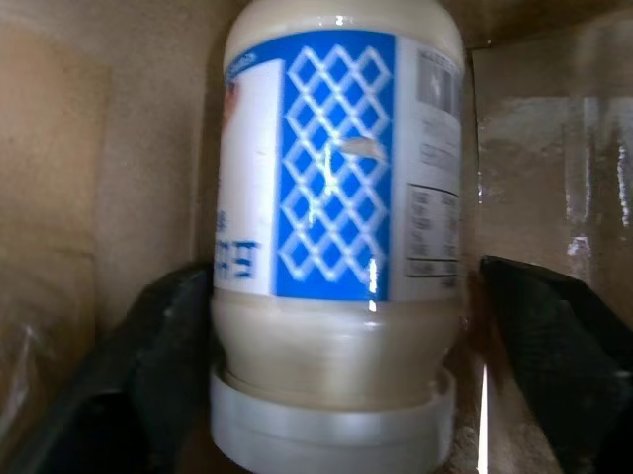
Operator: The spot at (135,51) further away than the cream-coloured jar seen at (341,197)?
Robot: yep
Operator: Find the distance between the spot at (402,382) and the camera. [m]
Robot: 0.070 m
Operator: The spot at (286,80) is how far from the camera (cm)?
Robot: 7.4 cm
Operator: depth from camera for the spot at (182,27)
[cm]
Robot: 9.9 cm
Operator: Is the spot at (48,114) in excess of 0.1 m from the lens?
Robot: nope
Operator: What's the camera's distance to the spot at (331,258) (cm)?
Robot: 7.0 cm
